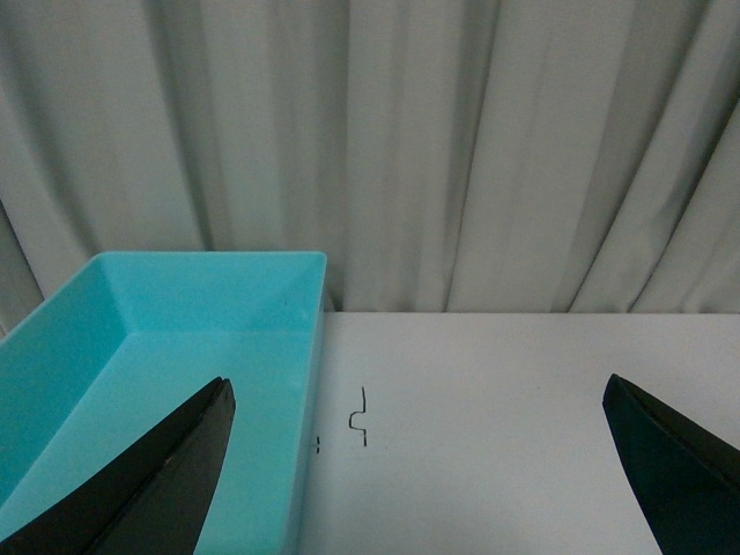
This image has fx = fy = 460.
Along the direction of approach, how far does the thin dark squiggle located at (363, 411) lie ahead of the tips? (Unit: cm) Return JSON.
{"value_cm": 23.6}

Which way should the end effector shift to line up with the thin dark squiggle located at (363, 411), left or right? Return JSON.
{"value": "left"}

